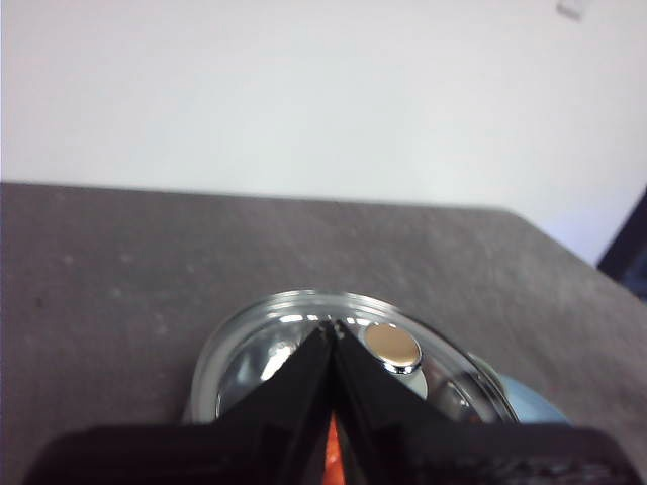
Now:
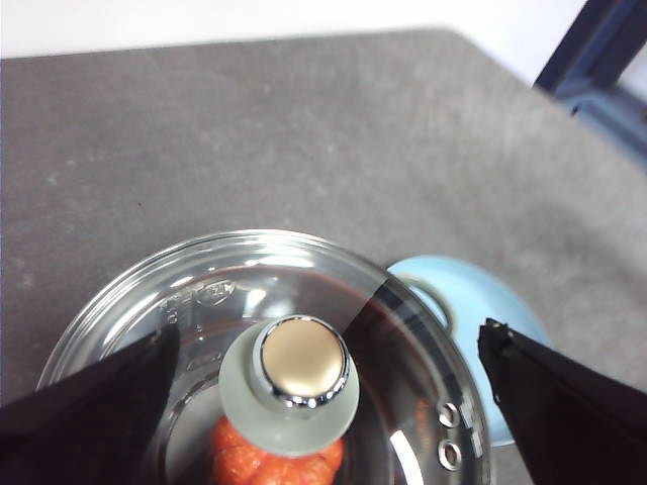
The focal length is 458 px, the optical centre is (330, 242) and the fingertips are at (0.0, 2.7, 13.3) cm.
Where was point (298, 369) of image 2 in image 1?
[389, 352]
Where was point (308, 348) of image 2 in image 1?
[394, 341]
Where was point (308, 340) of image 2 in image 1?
[394, 337]
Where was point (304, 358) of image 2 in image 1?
[392, 346]
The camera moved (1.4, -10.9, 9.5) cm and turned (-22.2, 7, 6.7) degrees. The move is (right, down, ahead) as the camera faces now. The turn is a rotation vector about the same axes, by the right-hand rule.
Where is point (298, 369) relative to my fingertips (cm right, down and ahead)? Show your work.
In image 1: (389, 352)
Lens distortion: small
Without the rotation = (389, 352) rotated by (22.2, -7, -6.7) degrees = (333, 168)
Parallax in y = 168 - 369 = -201 px
Pixels from centre = 168 - 242 = -74 px
Depth = (focal length · move down - pixels from centre · move ahead) / parallax = (458 · (-10.9) - (-74) · 9.5) / (-201) = (-4992.2 - (-703)) / (-201) = -4289.2 / (-201) = 21.3 cm
Right of the camera = (x - centre x) · depth / focal length = (298 - 330) · 21.3 / 458 = -1.5 cm
Down from the camera = (y - centre y) · depth / focal length = (369 - 242) · 21.3 / 458 = 5.9 cm
From the fingertips = (right, down, depth) - fingertips = (-1.5, 5.9, 21.3) - (0.0, 2.7, 13.3) = (-1.5, 3.2, 8.0) cm
Between the fingers? no
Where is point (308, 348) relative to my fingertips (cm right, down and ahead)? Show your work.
In image 1: (394, 341)
Lens distortion: small
Without the rotation = (394, 341) rotated by (22.2, -7, -6.7) degrees = (337, 157)
Parallax in y = 157 - 348 = -191 px
Pixels from centre = 157 - 242 = -85 px
Depth = (focal length · move down - pixels from centre · move ahead) / parallax = (458 · (-10.9) - (-85) · 9.5) / (-191) = (-4992.2 - (-807.5)) / (-191) = -4184.7 / (-191) = 21.9 cm
Right of the camera = (x - centre x) · depth / focal length = (308 - 330) · 21.9 / 458 = -1.1 cm
Down from the camera = (y - centre y) · depth / focal length = (348 - 242) · 21.9 / 458 = 5.1 cm
From the fingertips = (right, down, depth) - fingertips = (-1.1, 5.1, 21.9) - (0.0, 2.7, 13.3) = (-1.1, 2.4, 8.6) cm
Between the fingers? no
